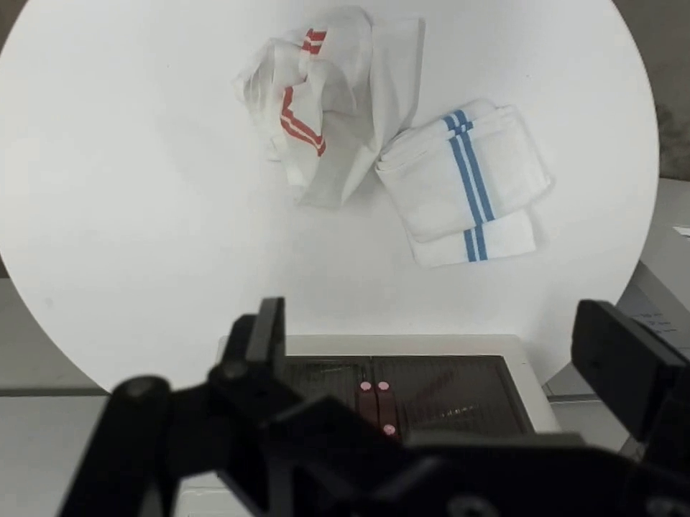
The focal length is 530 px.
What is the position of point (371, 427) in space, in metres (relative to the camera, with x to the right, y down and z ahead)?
(0.005, 0.030, 0.092)

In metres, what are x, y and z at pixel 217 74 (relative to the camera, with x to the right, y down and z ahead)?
(-0.151, -0.219, 0.620)

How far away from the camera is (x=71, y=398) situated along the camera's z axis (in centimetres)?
112.5

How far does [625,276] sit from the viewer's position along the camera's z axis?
0.776 metres

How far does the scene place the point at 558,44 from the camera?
0.606 meters

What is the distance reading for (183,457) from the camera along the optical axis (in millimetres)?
110

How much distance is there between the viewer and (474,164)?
639 mm

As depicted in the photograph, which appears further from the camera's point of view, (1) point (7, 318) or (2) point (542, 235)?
(1) point (7, 318)

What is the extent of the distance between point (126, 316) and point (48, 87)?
1.130ft

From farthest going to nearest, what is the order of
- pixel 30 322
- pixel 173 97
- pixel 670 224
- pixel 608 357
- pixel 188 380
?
pixel 30 322, pixel 670 224, pixel 188 380, pixel 173 97, pixel 608 357

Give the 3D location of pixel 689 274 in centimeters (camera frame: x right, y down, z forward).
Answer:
(64.7, 3.0, 101.5)

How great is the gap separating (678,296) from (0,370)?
1.425 metres

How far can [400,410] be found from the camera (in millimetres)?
704

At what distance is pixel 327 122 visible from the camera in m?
0.534

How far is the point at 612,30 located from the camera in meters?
0.600

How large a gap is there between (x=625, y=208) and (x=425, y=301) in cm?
29.6

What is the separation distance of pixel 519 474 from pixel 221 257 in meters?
0.690

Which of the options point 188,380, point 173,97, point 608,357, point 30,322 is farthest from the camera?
point 30,322

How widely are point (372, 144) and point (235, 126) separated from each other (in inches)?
7.10

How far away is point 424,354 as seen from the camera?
0.792 meters

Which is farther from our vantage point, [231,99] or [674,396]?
[231,99]

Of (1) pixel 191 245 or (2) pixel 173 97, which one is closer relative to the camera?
(2) pixel 173 97

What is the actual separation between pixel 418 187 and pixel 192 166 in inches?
11.44
